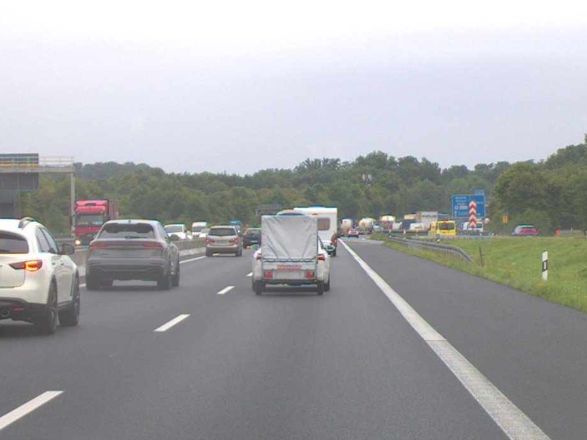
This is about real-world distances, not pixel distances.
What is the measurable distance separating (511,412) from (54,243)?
526 inches

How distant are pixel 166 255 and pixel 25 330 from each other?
22.0 m

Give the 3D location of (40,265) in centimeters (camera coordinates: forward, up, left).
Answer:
(2940, -61, 342)

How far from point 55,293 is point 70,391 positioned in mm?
10131

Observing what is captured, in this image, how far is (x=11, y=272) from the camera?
95.8ft

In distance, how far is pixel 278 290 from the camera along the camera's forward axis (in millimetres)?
48412

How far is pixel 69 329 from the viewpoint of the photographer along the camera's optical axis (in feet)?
98.3

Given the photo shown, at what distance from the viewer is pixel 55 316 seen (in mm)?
29705

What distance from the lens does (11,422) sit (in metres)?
16.5

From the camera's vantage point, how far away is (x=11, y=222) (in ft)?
97.9

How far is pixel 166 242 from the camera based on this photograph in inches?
2033

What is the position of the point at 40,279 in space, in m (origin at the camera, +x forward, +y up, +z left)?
(29.34, -0.80, 3.40)

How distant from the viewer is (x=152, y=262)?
169 ft

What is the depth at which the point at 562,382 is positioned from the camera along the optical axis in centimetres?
2073

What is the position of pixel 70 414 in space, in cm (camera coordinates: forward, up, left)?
(1745, -155, 179)
